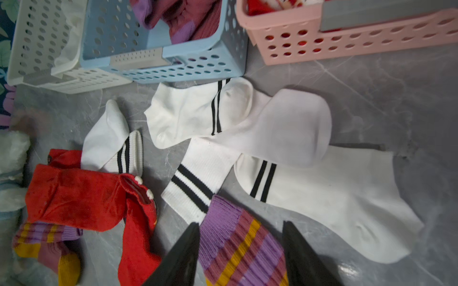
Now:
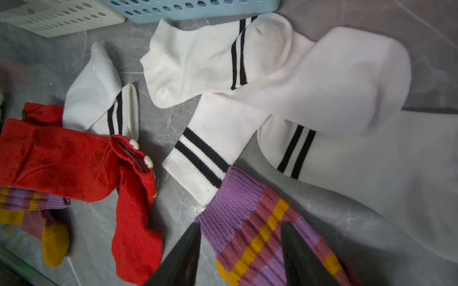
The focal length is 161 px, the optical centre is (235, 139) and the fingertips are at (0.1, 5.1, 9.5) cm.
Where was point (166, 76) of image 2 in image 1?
[164, 123]
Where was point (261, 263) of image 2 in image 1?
[239, 275]
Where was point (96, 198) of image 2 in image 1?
[107, 228]
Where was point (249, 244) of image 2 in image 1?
[229, 259]
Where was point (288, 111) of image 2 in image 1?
[253, 150]
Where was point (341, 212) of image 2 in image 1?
[300, 228]
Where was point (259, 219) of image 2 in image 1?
[238, 237]
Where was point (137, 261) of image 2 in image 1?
[140, 283]
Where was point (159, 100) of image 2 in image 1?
[159, 142]
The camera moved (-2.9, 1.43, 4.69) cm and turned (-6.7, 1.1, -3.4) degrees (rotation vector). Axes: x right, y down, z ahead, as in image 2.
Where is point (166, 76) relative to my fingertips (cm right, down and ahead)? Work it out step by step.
Same point in image 1: (164, 123)
Lens distortion: small, but non-square pixels can throw off triangulation
Depth ~ 19.2 cm
Right of the camera ~ -8.3 cm
Down from the camera ~ -7.1 cm
Offset = (right, down, depth) - fingertips = (-8.3, -7.1, 19.2) - (0.1, 5.1, 9.5) = (-8.4, -12.2, 9.7) cm
Between the fingers? no
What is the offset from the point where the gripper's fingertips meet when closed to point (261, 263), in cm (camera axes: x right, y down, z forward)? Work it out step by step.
Same point in image 1: (239, 275)
Lens distortion: small
Corrected for the turn = (239, 275) rotated by (6.7, -1.1, 3.4) degrees = (229, 245)
Parallax in x = 229 - 261 = -32 px
Pixels from centre = 229 - 235 = -6 px
Depth = (focal length * move right - pixels from centre * move ahead) / parallax = (161 * (-2.9) - (-6) * 4.69) / (-32) = (-466.9 - (-28.14)) / (-32) = -438.76 / (-32) = 13.7 cm
Right of the camera ~ 2.1 cm
Down from the camera ~ 9.9 cm
Offset = (right, down, depth) - fingertips = (2.1, 9.9, 13.7) - (0.1, 5.1, 9.5) = (2.0, 4.8, 4.2) cm
Between the fingers? no
